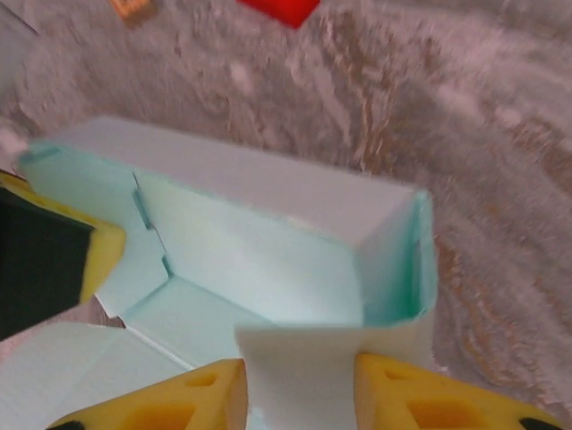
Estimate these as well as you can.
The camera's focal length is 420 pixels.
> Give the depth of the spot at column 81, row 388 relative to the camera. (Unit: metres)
0.209 m
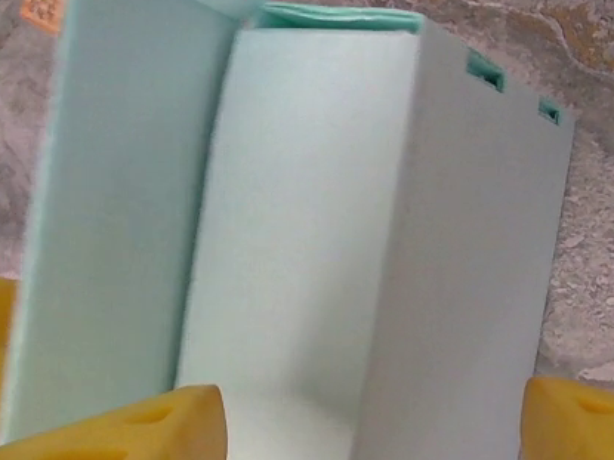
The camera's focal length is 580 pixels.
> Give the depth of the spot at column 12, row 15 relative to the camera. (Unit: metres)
0.442 m
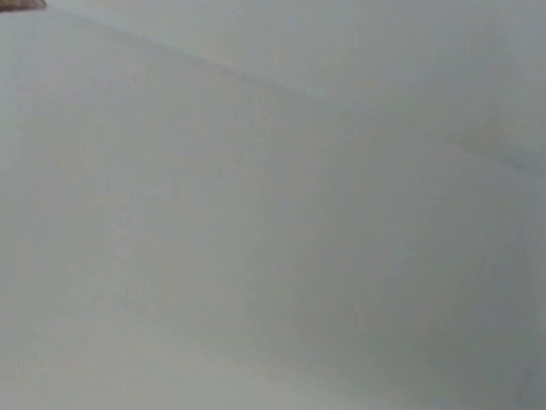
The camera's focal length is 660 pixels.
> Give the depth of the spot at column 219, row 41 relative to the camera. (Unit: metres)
0.158 m
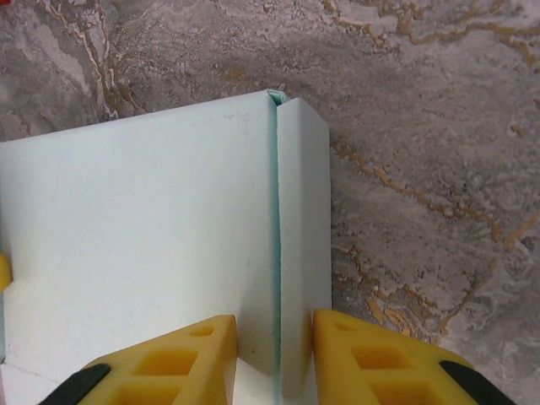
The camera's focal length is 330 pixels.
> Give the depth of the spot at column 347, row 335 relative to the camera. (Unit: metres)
0.075 m
